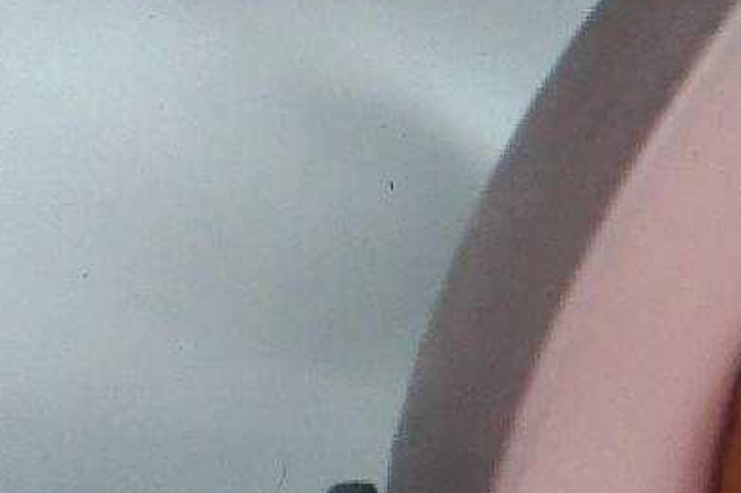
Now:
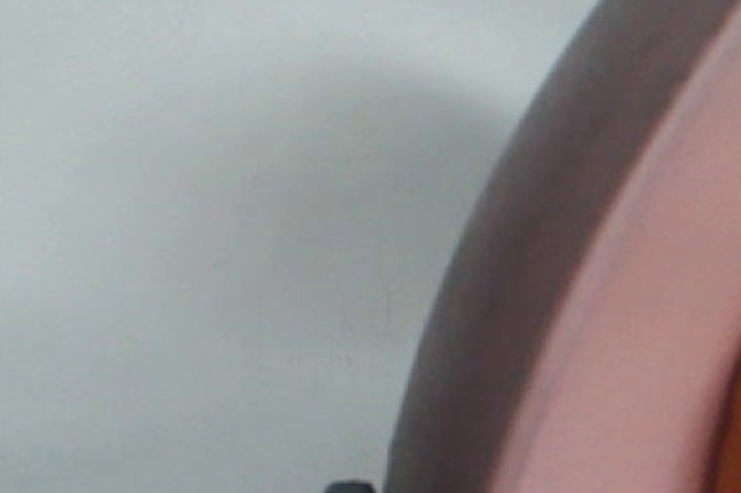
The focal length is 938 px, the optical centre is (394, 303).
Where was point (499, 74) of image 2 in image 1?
[166, 414]
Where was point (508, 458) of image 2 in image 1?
moved
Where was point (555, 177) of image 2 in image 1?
moved
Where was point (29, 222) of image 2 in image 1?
out of view
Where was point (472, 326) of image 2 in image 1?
moved
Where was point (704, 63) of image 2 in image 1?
moved
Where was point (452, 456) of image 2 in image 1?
moved
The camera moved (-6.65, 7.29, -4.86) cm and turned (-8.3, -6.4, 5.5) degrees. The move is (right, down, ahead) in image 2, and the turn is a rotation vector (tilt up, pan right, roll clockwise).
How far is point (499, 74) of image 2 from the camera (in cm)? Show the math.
In image 1: (166, 414)
Lens distortion: small
Without the rotation = (166, 414) rotated by (8.3, 6.4, -5.5) degrees = (281, 293)
Shift in y = 293 - 74 = 219 px
Pixels from centre = 293 - 303 = -10 px
Depth = (focal length · move down - pixels from centre · move ahead) / shift = (938 · 7.29 - (-10) · (-4.86)) / 219 = (6838.02 - 48.6) / 219 = 6789.42 / 219 = 31.0 cm
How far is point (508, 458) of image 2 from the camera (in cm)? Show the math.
In image 1: it moved, so can't triangulate
Depth by eye ≈ 8.3 cm
